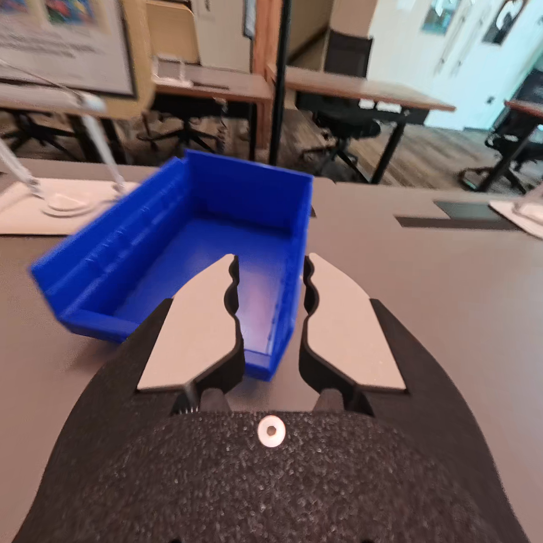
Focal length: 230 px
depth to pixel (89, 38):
0.25 meters
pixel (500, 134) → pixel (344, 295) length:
3.53 meters
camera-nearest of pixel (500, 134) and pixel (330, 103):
pixel (330, 103)
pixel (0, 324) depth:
0.25 meters
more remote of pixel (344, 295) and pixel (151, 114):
pixel (151, 114)
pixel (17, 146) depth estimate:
1.68 meters
